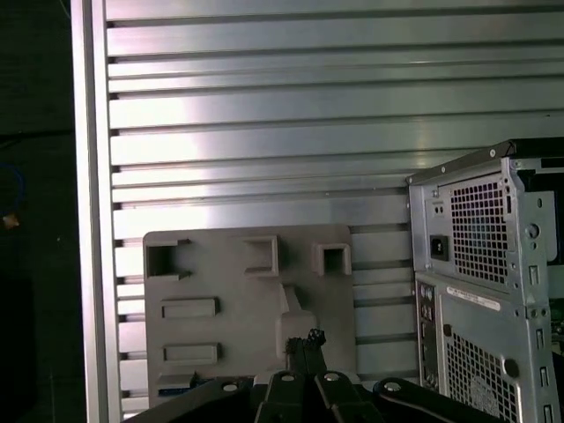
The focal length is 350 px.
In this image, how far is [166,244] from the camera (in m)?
0.328

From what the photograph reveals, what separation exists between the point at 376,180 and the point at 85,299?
1.100 feet

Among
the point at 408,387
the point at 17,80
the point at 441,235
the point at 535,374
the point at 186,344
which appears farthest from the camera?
the point at 17,80

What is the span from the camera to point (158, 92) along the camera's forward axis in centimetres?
37.6

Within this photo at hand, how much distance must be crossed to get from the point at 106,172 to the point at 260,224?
174 millimetres

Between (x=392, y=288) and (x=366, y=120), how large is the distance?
18.5 cm

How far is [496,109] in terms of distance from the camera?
1.263 ft

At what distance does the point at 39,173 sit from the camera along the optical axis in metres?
1.162

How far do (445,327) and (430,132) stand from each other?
0.206 meters

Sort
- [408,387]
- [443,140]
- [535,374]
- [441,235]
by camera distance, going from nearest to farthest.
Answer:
[408,387], [535,374], [441,235], [443,140]

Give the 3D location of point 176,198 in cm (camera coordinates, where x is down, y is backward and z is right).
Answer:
(-1.9, -37.3, -11.1)

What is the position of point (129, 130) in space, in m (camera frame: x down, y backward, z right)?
(-0.092, -0.375, -0.163)

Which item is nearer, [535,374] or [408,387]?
[408,387]

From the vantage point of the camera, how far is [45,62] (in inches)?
46.58

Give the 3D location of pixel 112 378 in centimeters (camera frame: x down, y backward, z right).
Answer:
(17.1, -36.5, -17.8)

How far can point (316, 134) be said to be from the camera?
37.7cm

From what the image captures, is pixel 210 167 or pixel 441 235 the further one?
pixel 210 167

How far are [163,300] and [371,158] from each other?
265 millimetres

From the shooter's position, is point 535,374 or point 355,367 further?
point 355,367

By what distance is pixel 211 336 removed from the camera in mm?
361

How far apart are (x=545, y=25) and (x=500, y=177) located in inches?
10.89

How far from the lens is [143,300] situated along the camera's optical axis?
0.367m

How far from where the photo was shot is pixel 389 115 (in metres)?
0.381
